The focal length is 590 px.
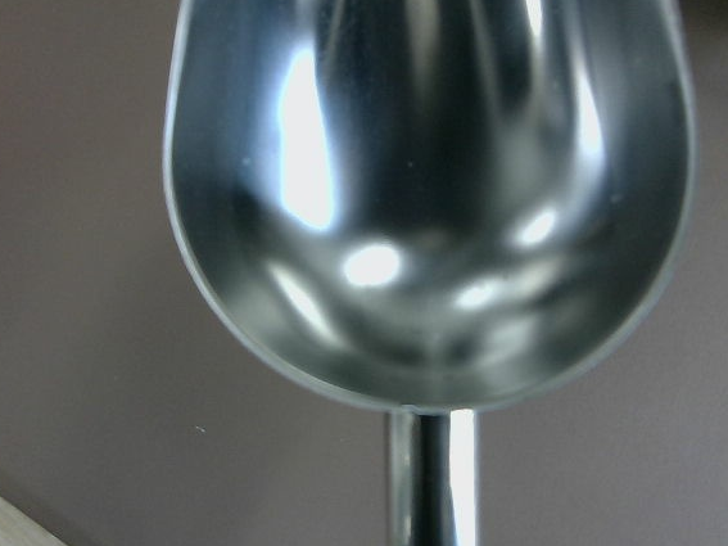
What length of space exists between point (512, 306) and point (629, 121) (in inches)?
2.04

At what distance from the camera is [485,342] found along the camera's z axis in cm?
12.5

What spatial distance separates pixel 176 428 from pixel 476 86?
0.850ft

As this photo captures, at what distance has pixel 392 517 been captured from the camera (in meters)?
0.109

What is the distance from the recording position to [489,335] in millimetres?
126

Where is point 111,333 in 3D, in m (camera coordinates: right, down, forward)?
(-0.138, 0.033, 0.326)

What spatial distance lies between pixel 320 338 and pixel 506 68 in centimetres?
7.3

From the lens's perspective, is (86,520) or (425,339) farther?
(86,520)

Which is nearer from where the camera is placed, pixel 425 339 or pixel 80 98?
pixel 425 339

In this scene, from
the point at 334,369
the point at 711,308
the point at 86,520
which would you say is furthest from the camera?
the point at 86,520

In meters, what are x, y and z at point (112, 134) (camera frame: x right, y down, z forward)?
(-0.139, -0.077, 0.330)

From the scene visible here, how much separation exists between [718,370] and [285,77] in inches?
10.92

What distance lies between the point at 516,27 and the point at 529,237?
48mm

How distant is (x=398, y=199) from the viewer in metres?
0.132

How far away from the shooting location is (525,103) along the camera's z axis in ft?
0.437

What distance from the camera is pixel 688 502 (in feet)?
0.985

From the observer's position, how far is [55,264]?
0.330 metres

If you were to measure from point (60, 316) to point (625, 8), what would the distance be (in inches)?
12.16

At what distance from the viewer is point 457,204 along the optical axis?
13.2cm

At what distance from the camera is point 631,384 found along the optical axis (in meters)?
0.305

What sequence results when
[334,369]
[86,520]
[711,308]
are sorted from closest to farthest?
1. [334,369]
2. [711,308]
3. [86,520]

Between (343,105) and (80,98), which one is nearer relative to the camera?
(343,105)

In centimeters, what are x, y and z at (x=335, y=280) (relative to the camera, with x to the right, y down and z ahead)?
(-0.6, 0.2, 12.9)
